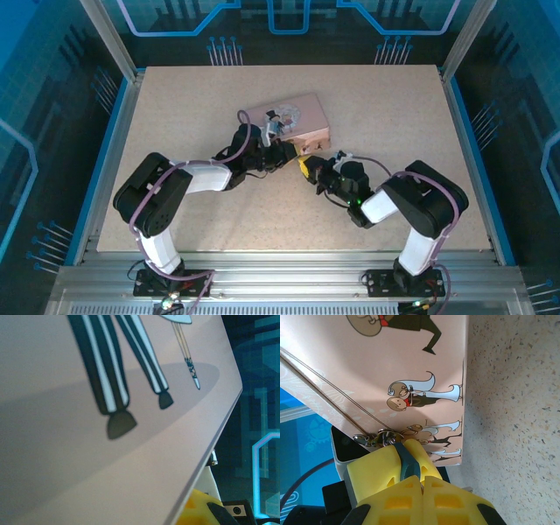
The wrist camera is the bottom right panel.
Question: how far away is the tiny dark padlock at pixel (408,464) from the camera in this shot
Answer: 9.8 centimeters.

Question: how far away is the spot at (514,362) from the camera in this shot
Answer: 13.2 centimeters.

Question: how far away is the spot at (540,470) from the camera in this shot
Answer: 13.7 centimeters.

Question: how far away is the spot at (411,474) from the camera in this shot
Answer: 10.2 centimeters.

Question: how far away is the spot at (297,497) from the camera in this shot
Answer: 70.4 centimeters.

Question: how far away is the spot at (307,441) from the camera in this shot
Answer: 77.8 centimeters.

